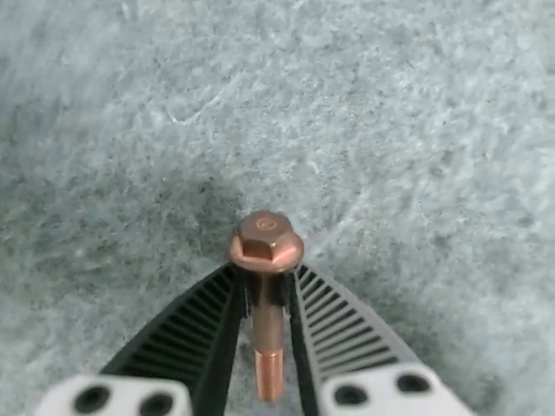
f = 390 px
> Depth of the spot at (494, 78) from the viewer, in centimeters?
Around 14 cm.
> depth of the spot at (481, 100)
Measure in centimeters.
Around 14 cm.
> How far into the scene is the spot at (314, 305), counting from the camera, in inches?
Around 4 in.
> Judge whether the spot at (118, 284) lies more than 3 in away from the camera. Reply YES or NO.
YES.
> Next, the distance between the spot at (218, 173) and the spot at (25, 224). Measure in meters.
Around 0.07 m.
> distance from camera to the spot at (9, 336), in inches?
Around 5 in.
